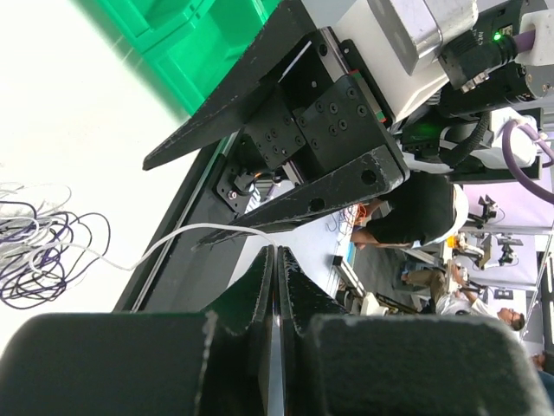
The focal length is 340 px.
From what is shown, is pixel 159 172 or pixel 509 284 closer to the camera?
pixel 159 172

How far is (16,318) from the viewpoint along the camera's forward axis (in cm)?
30.3

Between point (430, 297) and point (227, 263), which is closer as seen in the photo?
point (227, 263)

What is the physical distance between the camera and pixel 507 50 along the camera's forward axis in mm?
164

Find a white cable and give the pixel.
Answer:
[202, 226]

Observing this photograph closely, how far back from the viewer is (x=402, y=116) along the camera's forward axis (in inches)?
6.86

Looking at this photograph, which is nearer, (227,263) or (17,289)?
(17,289)

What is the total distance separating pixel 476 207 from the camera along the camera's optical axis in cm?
363.8

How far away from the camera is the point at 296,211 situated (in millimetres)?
191

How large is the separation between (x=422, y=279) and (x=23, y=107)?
14.322ft

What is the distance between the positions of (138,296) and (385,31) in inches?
15.25

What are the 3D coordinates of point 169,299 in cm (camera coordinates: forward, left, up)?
(44.9, 14.6, -11.4)

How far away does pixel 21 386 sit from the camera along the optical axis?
2.9cm

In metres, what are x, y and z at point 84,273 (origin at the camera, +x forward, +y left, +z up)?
(0.355, 0.205, -0.063)

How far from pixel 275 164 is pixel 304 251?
0.56 meters

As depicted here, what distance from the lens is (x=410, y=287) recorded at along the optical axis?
4252 mm

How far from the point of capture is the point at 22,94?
0.30 meters

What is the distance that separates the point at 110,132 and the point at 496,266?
4.43 m
